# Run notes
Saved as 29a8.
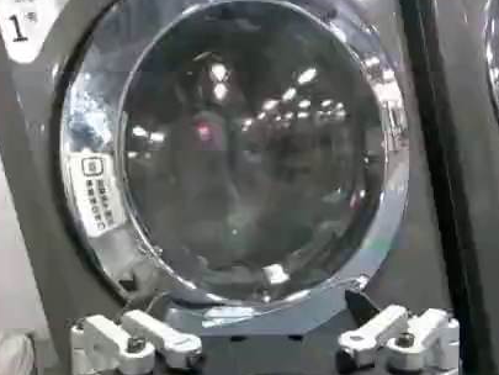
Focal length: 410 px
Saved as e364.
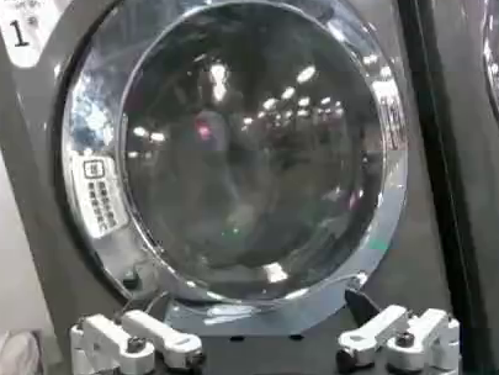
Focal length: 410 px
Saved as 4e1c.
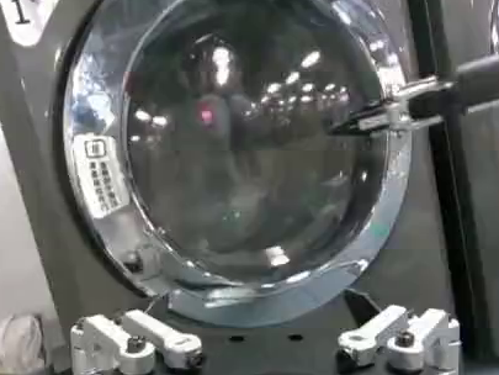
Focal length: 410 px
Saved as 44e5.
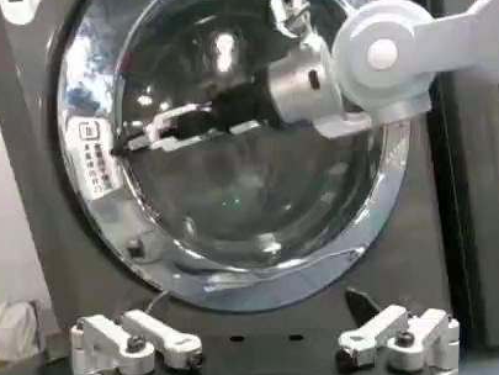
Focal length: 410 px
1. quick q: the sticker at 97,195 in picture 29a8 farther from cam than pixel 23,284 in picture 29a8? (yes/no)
no
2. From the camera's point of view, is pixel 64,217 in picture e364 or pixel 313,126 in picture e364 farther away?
pixel 313,126 in picture e364
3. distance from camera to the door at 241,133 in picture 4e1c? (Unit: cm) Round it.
around 64 cm
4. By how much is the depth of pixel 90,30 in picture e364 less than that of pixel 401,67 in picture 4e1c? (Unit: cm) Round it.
16 cm
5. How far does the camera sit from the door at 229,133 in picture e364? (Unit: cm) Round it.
around 64 cm
